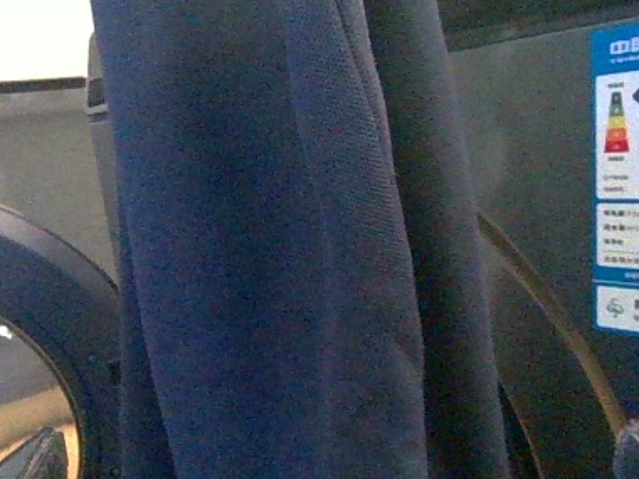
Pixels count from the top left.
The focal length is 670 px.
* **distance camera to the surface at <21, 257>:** 0.592 meters
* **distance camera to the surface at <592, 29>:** 0.297 meters
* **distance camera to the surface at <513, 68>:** 0.324 meters
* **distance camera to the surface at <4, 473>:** 0.080 meters
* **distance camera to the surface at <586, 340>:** 0.327 meters
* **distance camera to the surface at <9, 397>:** 0.613 meters
